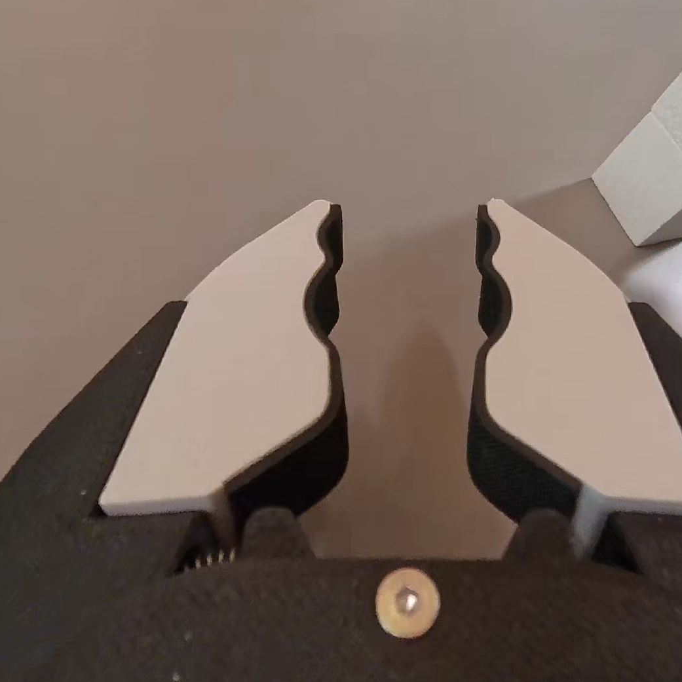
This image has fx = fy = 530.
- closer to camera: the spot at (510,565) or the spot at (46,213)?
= spot at (510,565)
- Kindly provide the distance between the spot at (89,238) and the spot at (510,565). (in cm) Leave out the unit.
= 18.1
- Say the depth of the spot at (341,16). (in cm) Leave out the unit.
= 27.2
